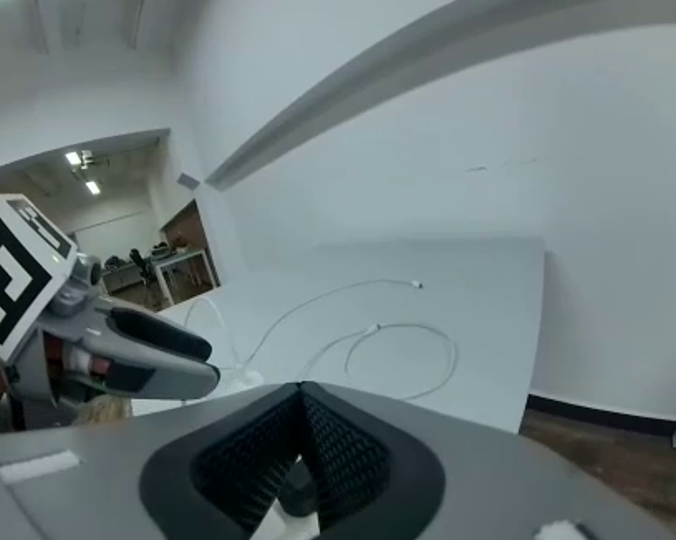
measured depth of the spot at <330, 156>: 1.23 meters
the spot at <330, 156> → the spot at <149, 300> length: 4.58 meters
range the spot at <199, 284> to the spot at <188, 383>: 5.10 meters
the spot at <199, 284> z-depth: 4.50 meters
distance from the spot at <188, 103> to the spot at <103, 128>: 0.87 meters
